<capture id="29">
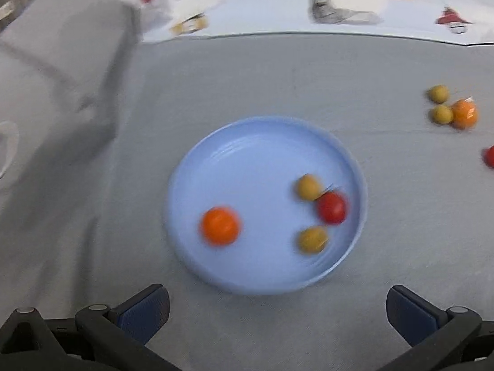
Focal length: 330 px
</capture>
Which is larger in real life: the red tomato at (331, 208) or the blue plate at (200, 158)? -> the blue plate
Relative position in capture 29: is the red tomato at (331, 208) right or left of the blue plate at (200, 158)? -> right
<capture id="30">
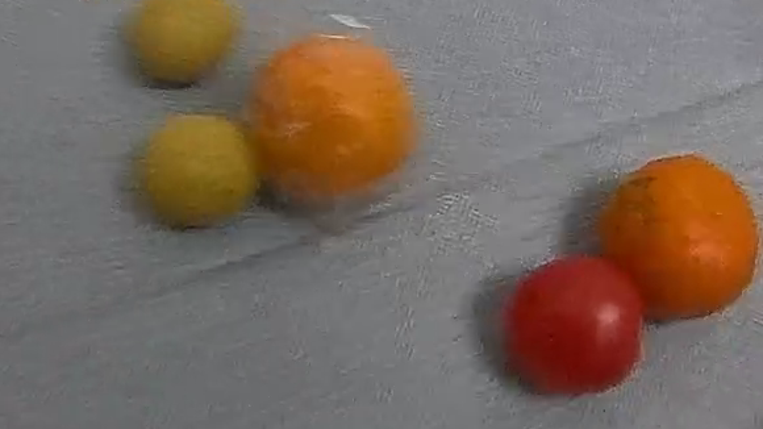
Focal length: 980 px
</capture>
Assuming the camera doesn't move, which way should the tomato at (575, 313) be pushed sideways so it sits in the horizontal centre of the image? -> left
